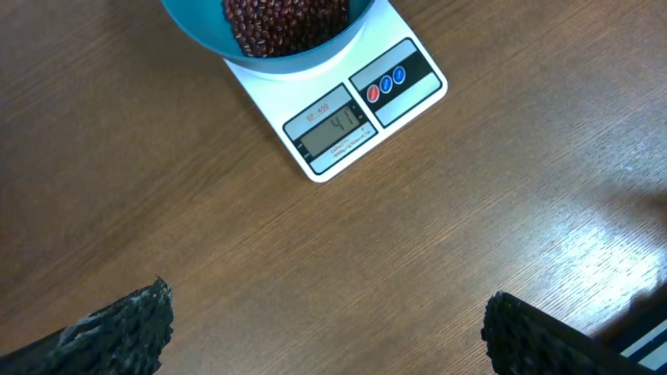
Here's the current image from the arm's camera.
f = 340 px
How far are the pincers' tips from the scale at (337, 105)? The gap is 233 millimetres.
